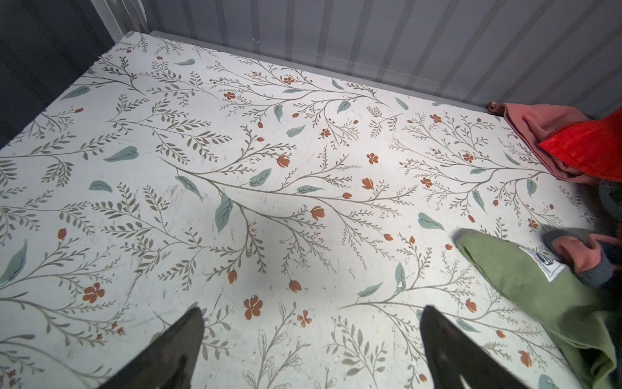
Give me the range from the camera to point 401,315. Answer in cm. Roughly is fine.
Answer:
20 centimetres.
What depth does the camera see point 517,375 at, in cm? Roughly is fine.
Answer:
19 centimetres.
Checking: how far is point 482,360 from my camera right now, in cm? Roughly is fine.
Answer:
6 centimetres.
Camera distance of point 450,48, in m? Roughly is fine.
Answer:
0.34 metres.
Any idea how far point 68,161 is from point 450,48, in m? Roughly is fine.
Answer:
0.52 metres.
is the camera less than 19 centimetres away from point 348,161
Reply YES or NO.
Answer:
NO.
